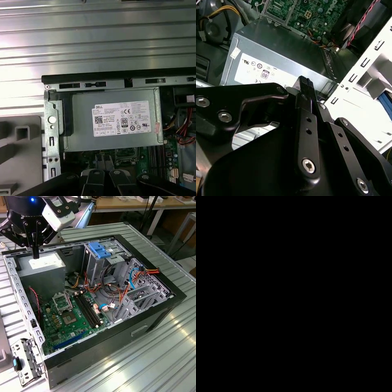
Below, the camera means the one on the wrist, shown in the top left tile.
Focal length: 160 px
From where the camera stands, is the white printed label at (122, 118) or the grey fixture at (23, 151) closer?
the white printed label
Which lies at the greater depth: point (44, 149) or point (79, 120)?
point (44, 149)
Along the viewing direction, how far away is point (90, 83)?
20.8 cm
Give the depth of point (136, 84) relative to the camera.
21.1 cm
Point (148, 90) — depth?
22.0 cm
What's the camera depth reading for point (113, 155)?
34.3 cm
Point (29, 67) is how far from the camera?
37.3 cm
